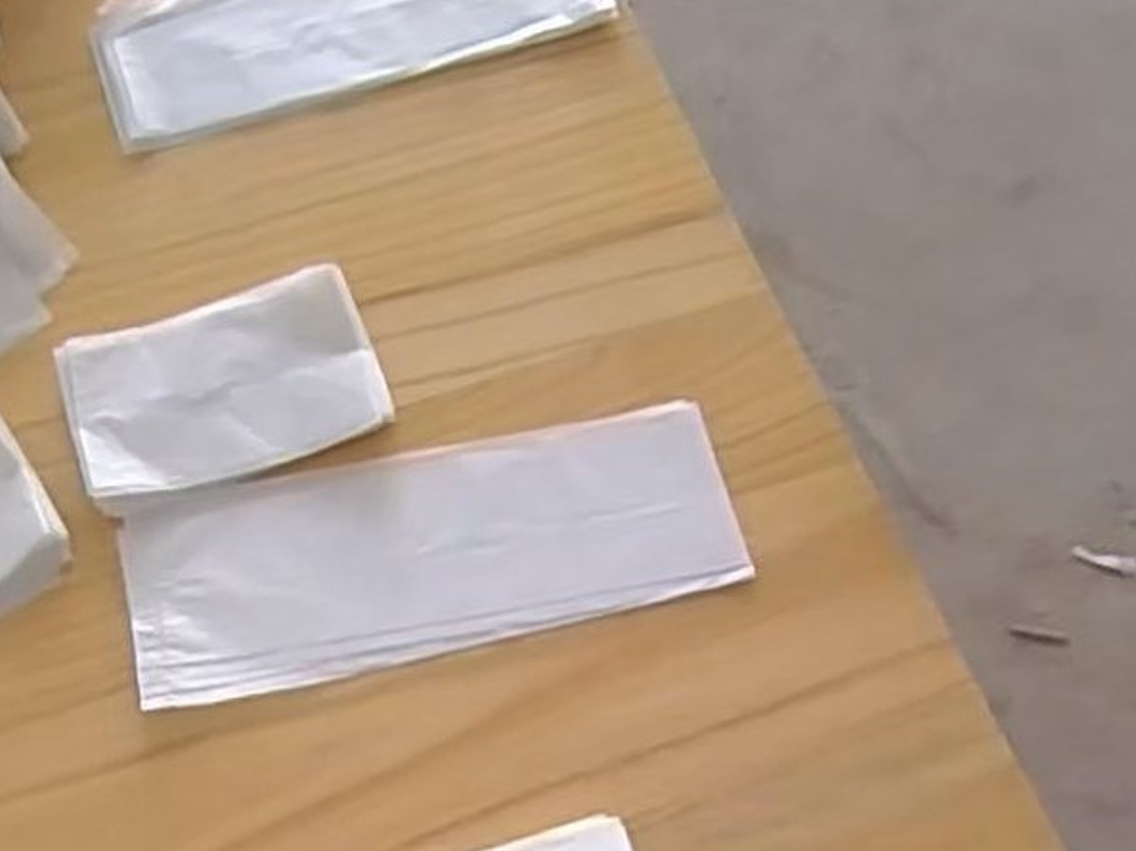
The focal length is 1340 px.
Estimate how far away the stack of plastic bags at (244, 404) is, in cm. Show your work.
Endpoints: (69, 433), (371, 342)
True size ≈ 13.7 cm
Apparent size = √((371 - 69)² + (433 - 342)²) = 315 px
Distance = focal length × true size / apparent size = 1340 × 13.7 / 315 = 58.3 cm
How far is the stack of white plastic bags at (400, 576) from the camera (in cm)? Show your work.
Endpoints: (126, 613), (727, 487)
True size ≈ 25.3 cm
Apparent size = √((727 - 126)² + (613 - 487)²) = 614 px
Distance = focal length × true size / apparent size = 1340 × 25.3 / 614 = 55.2 cm
